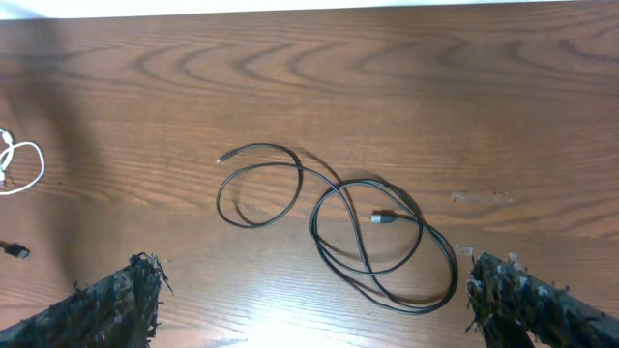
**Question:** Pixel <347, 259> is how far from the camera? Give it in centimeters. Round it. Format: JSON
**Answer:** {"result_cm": 46}

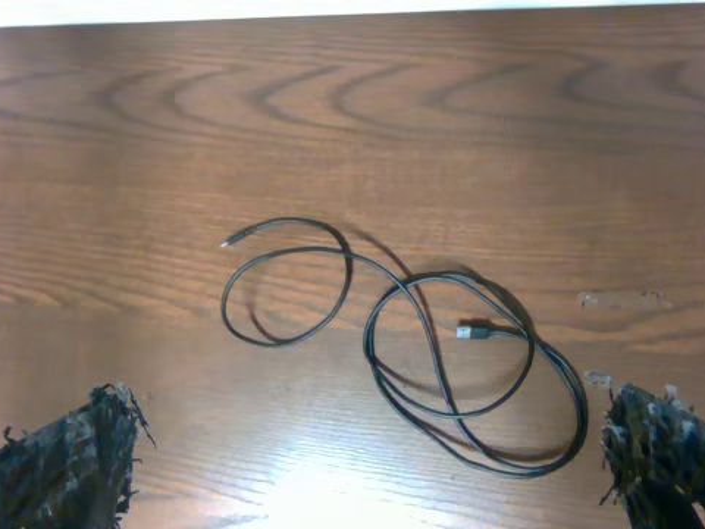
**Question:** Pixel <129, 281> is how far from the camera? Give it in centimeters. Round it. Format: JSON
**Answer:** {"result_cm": 53}

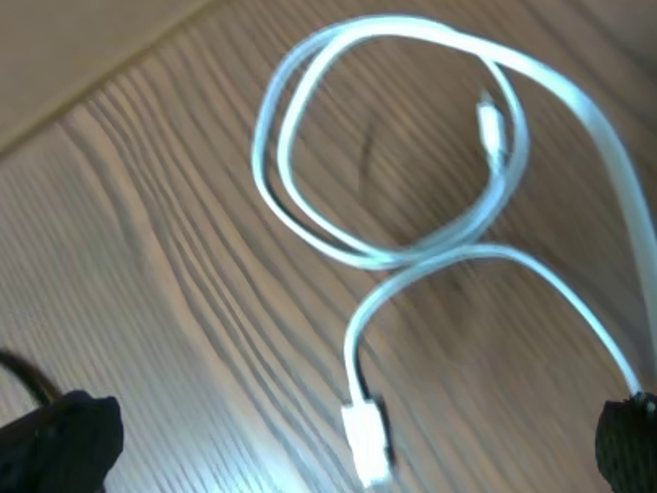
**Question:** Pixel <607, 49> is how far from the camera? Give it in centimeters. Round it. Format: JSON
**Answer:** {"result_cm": 22}

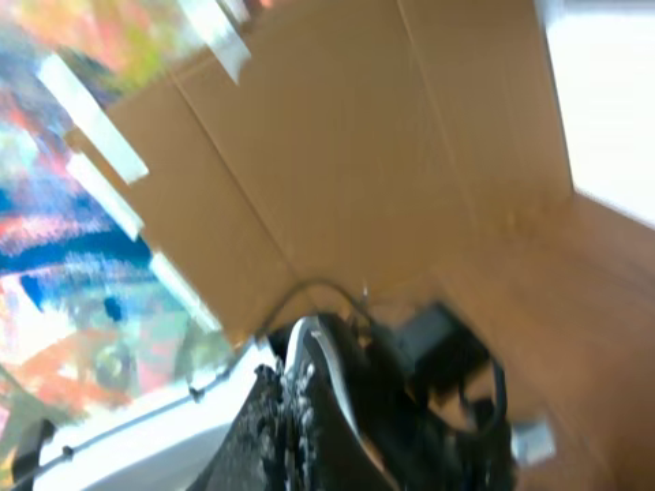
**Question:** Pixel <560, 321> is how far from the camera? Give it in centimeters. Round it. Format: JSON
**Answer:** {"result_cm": 76}

